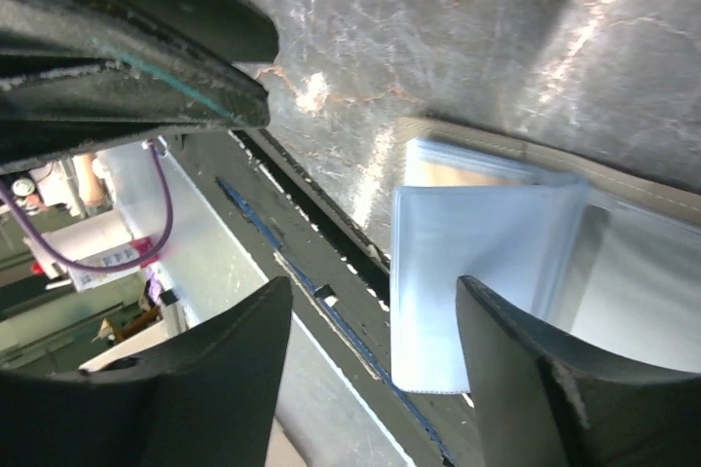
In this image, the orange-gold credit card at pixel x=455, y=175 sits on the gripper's right.
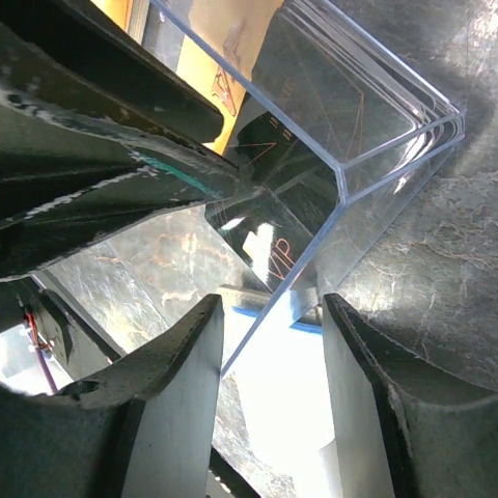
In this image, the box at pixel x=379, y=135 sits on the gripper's right.
